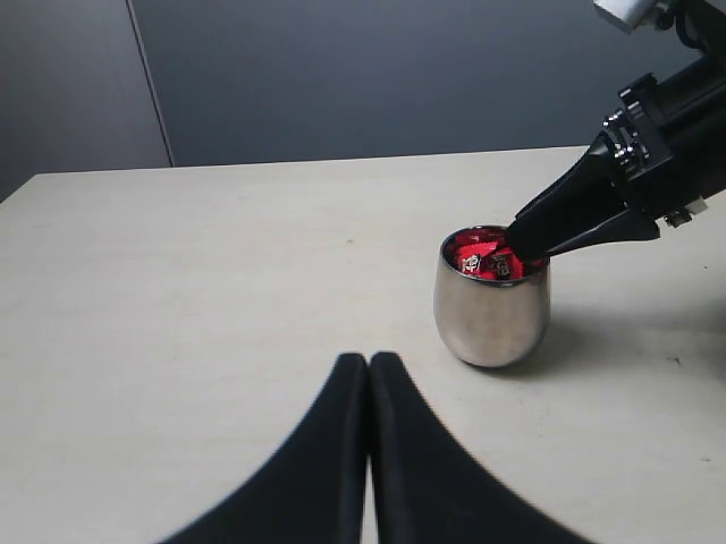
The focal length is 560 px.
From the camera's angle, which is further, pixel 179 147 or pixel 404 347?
pixel 179 147

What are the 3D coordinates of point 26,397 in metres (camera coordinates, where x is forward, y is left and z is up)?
(0.392, 0.232, -0.104)

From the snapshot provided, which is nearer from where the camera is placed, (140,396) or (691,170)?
(691,170)

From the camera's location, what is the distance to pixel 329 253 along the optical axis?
0.533 m

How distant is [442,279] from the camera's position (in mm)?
369

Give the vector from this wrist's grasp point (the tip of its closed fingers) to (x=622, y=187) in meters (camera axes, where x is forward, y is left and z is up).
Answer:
(0.187, -0.141, 0.064)

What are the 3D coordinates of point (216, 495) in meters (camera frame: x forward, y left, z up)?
(0.320, 0.082, -0.142)

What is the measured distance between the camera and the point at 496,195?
618 millimetres

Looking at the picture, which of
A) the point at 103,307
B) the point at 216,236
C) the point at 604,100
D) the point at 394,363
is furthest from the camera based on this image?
the point at 604,100

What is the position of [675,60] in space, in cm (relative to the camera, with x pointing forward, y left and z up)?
(95.8, -53.4, 31.7)

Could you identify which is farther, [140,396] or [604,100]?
[604,100]

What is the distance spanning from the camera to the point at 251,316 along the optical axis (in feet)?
1.493

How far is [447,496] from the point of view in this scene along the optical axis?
2.63 inches

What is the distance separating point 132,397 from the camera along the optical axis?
387 millimetres

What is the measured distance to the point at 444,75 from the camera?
97.9cm

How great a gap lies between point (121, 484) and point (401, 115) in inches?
32.20

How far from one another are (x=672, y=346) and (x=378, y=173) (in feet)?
1.255

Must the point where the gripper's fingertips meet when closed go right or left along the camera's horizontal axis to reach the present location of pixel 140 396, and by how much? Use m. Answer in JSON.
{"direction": "left", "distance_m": 0.153}

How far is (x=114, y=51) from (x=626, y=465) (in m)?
0.977

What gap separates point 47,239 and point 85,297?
0.457ft

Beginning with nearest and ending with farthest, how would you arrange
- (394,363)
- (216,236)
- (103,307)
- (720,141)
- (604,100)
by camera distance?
1. (394,363)
2. (720,141)
3. (103,307)
4. (216,236)
5. (604,100)

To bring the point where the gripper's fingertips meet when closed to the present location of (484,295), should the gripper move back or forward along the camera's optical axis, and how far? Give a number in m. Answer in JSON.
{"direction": "forward", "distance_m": 0.227}

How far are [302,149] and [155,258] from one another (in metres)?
0.563

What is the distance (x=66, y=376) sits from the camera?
407 millimetres

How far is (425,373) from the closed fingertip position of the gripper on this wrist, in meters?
0.278

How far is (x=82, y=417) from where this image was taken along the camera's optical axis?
0.373m

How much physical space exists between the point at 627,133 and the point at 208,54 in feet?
2.701
